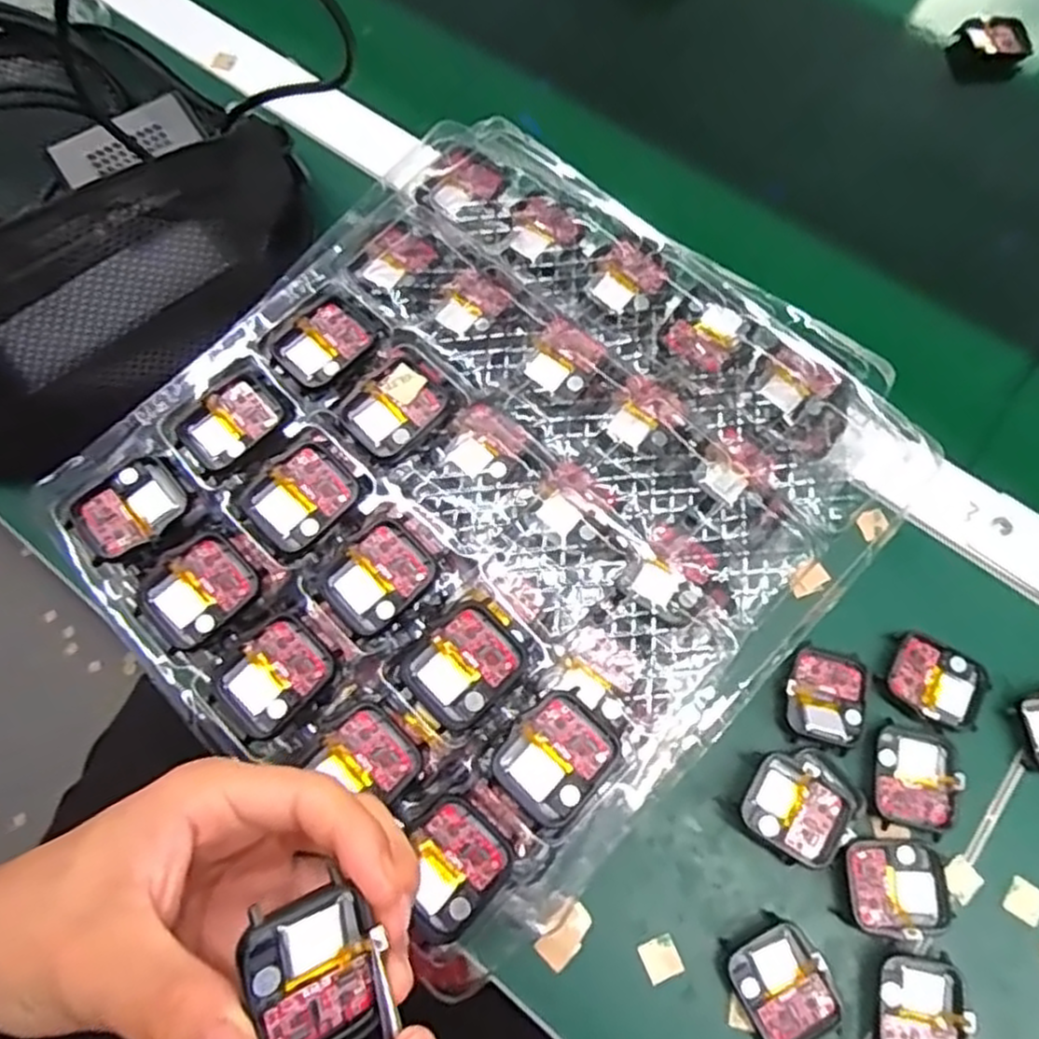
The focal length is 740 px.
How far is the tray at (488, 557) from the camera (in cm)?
32.4
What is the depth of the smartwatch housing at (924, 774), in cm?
33.9
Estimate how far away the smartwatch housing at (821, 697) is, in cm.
34.9
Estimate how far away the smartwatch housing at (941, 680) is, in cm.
35.3
